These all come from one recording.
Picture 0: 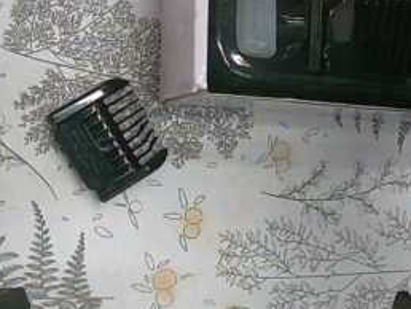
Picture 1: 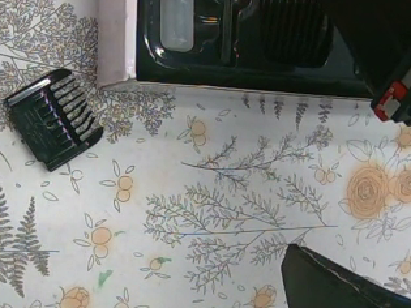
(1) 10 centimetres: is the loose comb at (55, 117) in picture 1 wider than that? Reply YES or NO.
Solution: NO.
